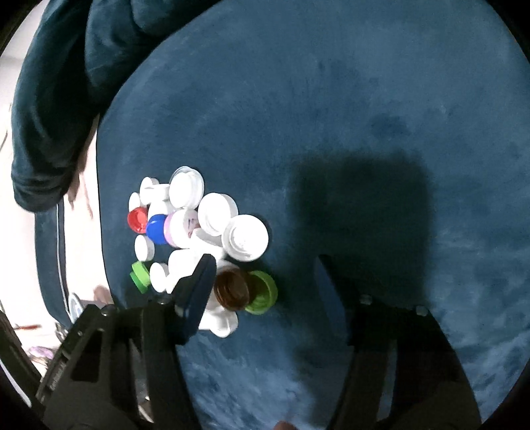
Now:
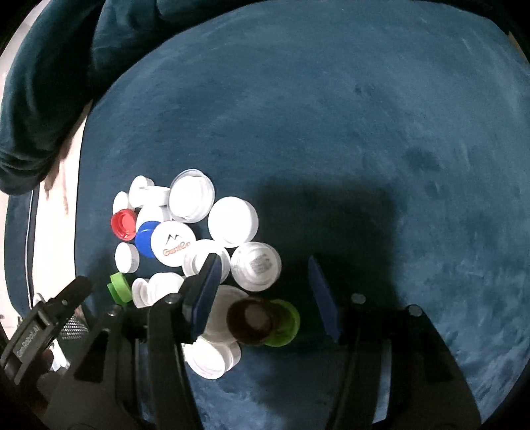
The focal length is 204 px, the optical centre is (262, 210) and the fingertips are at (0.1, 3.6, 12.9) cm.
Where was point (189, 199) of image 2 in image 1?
[183, 192]
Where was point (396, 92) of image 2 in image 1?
[359, 61]
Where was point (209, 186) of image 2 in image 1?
[198, 178]
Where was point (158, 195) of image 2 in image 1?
[161, 192]
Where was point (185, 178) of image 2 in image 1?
[179, 174]
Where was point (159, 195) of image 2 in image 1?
[161, 192]
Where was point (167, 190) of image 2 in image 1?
[167, 186]
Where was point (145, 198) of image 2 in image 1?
[152, 196]
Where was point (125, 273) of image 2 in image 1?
[144, 260]
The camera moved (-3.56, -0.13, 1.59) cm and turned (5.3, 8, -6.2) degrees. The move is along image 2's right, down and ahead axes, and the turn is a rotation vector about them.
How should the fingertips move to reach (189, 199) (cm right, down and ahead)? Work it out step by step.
In image 1: (183, 192)
Lens distortion: small
With the camera's turn undone = (183, 192) rotated by (-5.3, -8, 6.2) degrees = (150, 200)
Shift in x = 150 - 189 = -39 px
Pixels from centre = 150 - 262 = -112 px
Depth = (focal length * move right - pixels from centre * move ahead) / shift = (204 * (-3.56) - (-112) * 1.59) / (-39) = (-726.24 - (-178.08)) / (-39) = -548.16 / (-39) = 14.1 cm
Right of the camera: about -5.2 cm
Down from the camera: about -0.8 cm
Offset = (right, down, depth) - fingertips = (-5.2, -0.8, 14.1) - (0.1, 3.6, 12.9) = (-5.3, -4.4, 1.2) cm
Would closing now pinch that exact spot? no
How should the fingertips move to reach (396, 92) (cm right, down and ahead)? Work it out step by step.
In image 1: (359, 61)
Lens distortion: too large to triangulate
Depth by eye: about 11.0 cm
Right of the camera: about 10.1 cm
Down from the camera: about -9.0 cm
Offset = (right, down, depth) - fingertips = (10.1, -9.0, 11.0) - (0.1, 3.6, 12.9) = (10.0, -12.6, -1.9) cm
Would closing now pinch that exact spot? no
